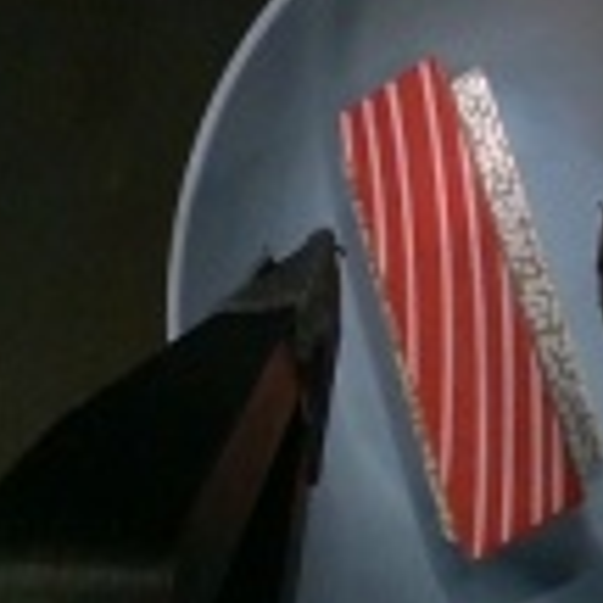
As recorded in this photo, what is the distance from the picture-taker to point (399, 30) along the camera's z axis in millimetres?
199

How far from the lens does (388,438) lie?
202mm

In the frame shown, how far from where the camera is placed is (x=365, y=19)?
19.6 centimetres

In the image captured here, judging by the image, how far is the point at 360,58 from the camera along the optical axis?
0.660 feet

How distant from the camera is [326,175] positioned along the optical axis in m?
0.210
